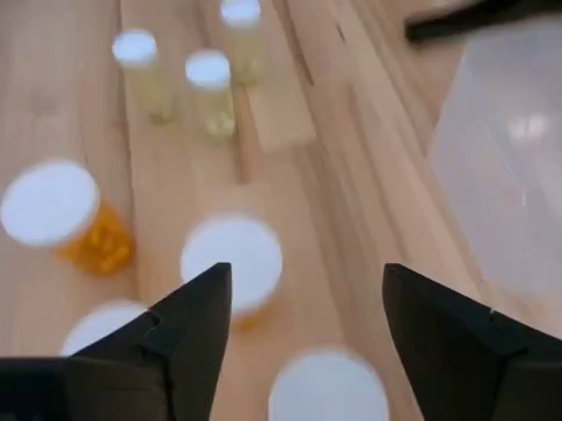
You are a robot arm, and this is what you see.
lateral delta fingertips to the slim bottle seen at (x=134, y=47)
Left: 10.0 centimeters

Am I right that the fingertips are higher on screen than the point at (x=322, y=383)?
Yes

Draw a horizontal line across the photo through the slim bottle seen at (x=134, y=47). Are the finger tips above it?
No

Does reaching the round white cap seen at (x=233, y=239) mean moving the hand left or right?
Left

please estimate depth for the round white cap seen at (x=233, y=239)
Around 17.1 centimeters

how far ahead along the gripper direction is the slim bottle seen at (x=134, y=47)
Around 15.8 centimeters

